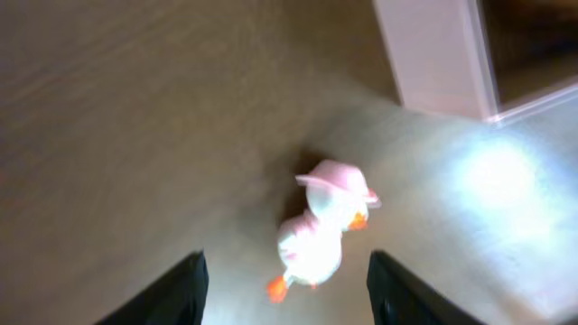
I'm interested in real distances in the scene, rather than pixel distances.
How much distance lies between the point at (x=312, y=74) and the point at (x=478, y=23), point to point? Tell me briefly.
It's about 0.143 meters.
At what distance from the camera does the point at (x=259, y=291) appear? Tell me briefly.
Somewhere near 0.297 meters.
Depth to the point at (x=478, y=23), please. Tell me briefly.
0.240 meters.
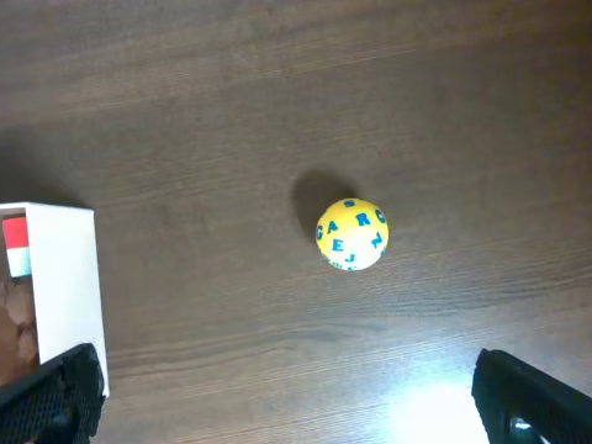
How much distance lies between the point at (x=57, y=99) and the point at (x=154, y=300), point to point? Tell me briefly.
It's about 0.226 meters.
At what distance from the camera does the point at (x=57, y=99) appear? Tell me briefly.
Somewhere near 0.399 meters.
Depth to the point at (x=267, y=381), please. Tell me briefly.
0.400 meters.
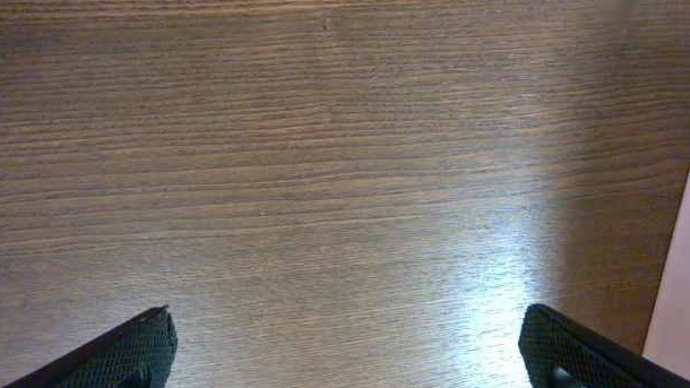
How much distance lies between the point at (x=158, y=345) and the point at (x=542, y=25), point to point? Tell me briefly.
It's about 0.207 meters.
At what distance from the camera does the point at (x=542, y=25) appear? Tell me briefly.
Somewhere near 0.179 meters.
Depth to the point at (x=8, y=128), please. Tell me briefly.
0.166 meters.
